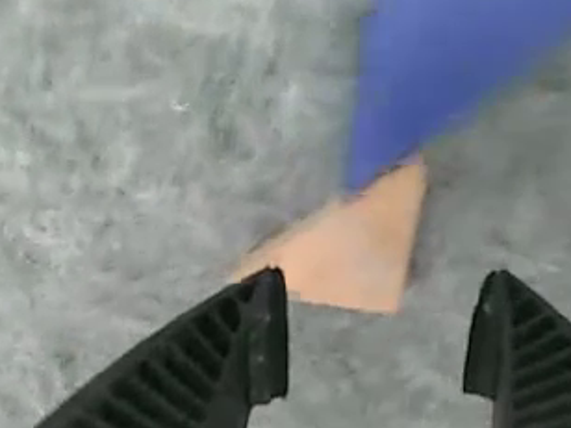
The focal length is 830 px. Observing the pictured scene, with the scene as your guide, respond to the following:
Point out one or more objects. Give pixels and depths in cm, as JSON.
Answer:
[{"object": "dark blue triangle", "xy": [453, 32], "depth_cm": 15.1}, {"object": "tan triangle", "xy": [351, 252], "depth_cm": 16.3}]

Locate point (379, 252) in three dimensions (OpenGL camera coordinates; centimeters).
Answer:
(1.8, -0.8, -16.3)

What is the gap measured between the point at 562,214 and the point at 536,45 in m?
0.038

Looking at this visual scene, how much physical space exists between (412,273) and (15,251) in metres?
0.080

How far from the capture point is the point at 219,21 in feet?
0.523

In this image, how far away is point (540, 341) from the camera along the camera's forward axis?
0.355 feet

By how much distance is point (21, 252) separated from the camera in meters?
0.173

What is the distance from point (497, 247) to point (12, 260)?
9.9 centimetres

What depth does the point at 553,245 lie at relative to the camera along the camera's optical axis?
0.172 metres

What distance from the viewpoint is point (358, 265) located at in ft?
0.538

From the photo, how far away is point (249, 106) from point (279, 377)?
0.201ft

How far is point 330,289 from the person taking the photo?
0.165m

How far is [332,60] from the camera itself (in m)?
0.161

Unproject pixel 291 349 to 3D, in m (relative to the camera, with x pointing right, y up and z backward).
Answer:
(0.001, -0.029, -0.179)

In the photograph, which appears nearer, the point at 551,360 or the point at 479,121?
the point at 551,360

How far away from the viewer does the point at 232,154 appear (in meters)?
0.167
